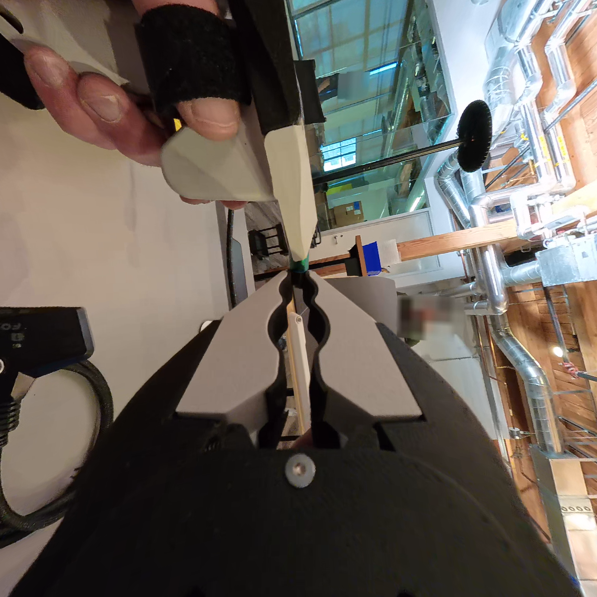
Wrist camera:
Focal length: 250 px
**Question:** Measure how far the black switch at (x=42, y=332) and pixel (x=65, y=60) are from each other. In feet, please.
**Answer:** approx. 0.5 ft

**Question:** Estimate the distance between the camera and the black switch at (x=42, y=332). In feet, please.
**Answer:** approx. 0.6 ft

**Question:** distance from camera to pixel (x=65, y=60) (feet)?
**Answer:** approx. 0.3 ft

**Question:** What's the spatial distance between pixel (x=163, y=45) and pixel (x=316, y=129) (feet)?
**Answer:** approx. 19.2 ft

